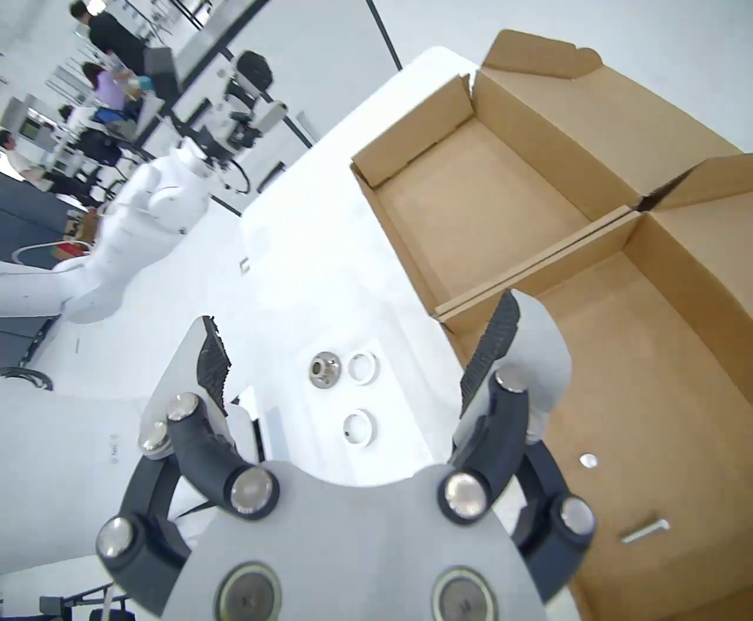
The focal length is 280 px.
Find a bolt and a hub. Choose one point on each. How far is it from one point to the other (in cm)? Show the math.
Bolt: pixel (645, 530), depth ~ 20.4 cm
Hub: pixel (325, 369), depth ~ 41.5 cm
Difference in the image plane ~ 30.8 cm
Depth difference = 41.5 - 20.4 = 21.1 cm
Total distance = sqrt(difference in the image plane**2 + depth difference**2) = sqrt(30.8**2 + 21.1**2) = 37.3 cm
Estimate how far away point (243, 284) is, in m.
1.816
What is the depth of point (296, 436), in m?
0.431
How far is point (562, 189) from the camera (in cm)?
33.3
